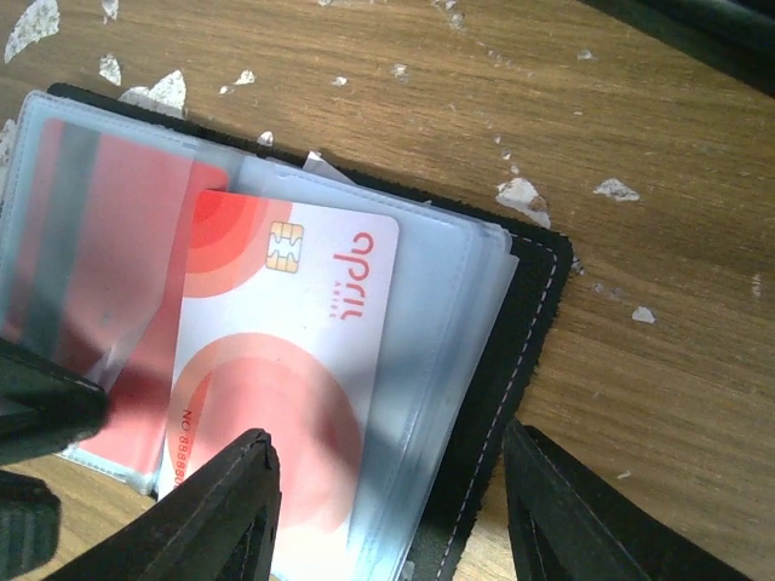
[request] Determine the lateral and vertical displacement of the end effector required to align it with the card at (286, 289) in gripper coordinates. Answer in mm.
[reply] Left 24 millimeters, then up 24 millimeters.
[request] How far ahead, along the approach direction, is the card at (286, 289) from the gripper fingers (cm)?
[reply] Roughly 3 centimeters.
